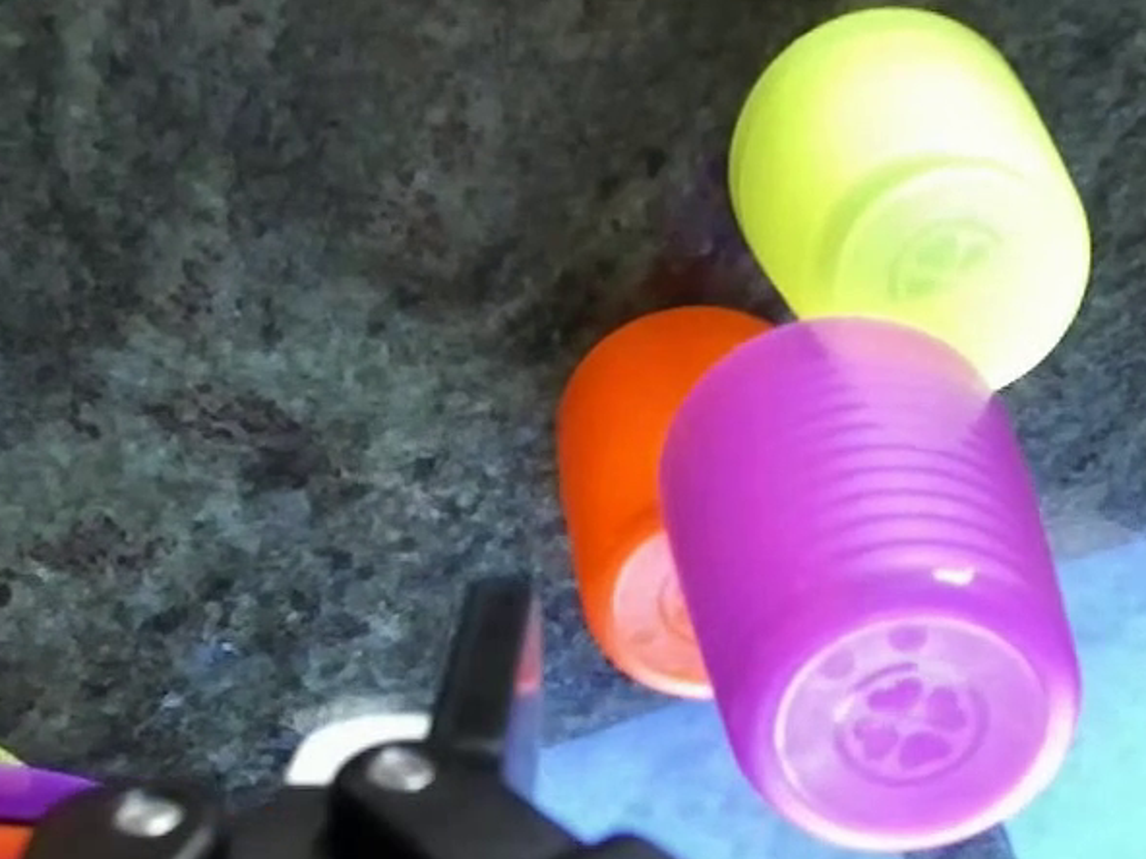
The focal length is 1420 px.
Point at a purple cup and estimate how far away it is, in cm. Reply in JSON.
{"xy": [860, 503], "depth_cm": 23.1}
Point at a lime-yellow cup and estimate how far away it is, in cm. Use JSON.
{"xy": [899, 153], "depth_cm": 27.7}
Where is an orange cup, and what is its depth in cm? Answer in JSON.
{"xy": [628, 445], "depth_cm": 32.8}
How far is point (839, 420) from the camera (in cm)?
24.9
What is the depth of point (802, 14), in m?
0.336
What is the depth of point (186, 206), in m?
0.355
